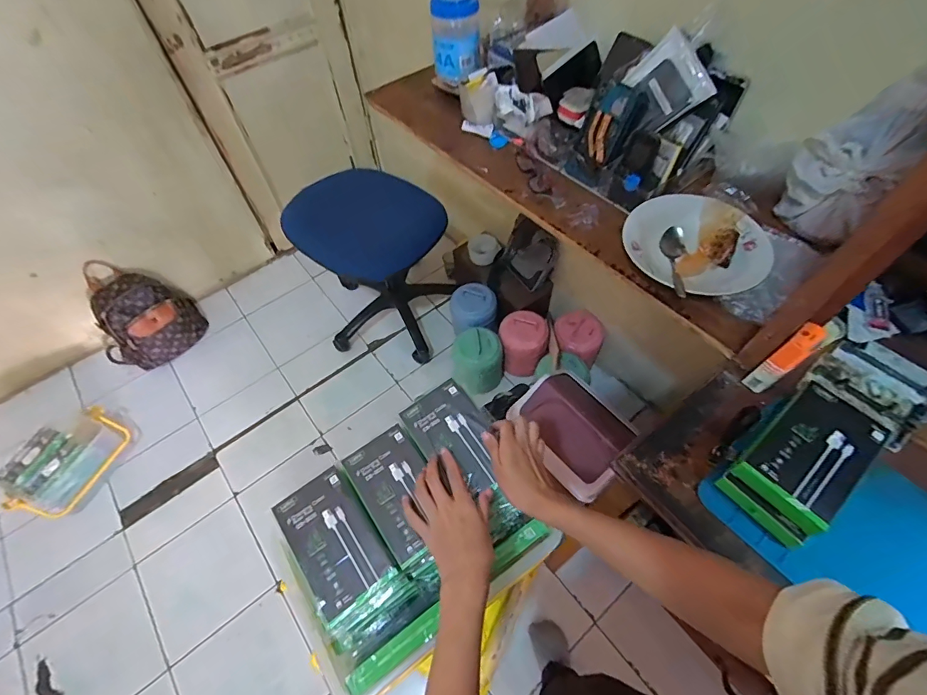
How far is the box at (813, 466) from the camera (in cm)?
48.7
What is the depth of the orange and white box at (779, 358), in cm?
52.9
